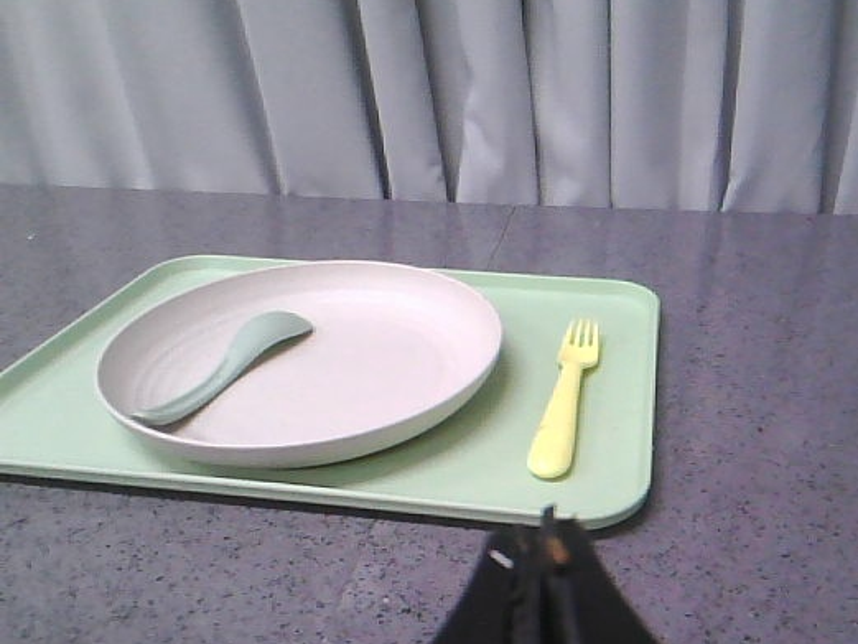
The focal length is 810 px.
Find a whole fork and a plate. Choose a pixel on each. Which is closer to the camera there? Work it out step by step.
Whole fork: pixel (550, 453), depth ≈ 41.0 cm
Plate: pixel (404, 345), depth ≈ 52.5 cm
Compare the depths: 41.0 < 52.5
Answer: whole fork
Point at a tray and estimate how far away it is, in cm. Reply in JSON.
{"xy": [463, 470], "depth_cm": 40.9}
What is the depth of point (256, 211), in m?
0.765
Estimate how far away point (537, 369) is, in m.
0.499
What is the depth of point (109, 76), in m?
0.781
